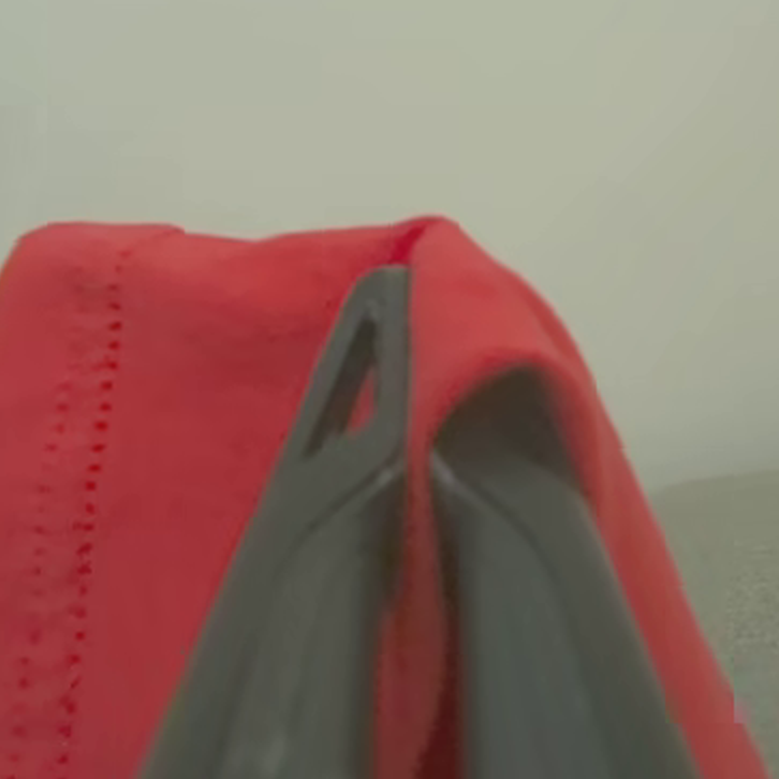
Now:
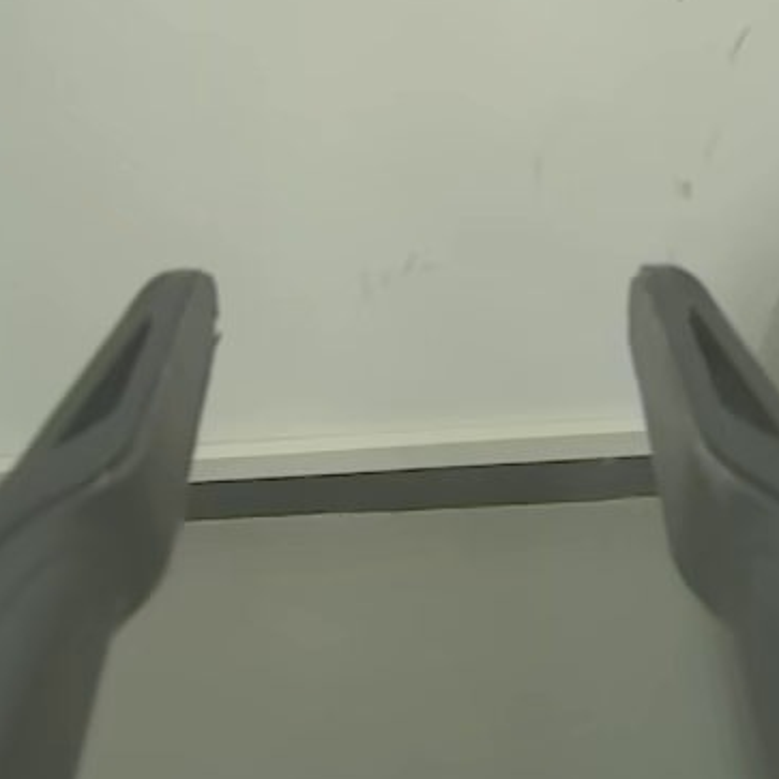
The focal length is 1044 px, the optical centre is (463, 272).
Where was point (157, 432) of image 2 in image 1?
on the gripper
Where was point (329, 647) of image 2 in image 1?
out of view
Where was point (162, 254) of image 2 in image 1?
out of view
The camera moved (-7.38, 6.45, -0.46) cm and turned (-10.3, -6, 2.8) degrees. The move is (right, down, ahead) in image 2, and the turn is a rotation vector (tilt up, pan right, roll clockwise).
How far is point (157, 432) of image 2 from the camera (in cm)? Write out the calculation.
Same point in image 1: it moves with the camera, so can't triangulate
Depth by eye ≈ 8.6 cm
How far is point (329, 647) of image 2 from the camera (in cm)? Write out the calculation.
Same point in image 1: out of view, so can't triangulate
Depth by eye ≈ 68.5 cm
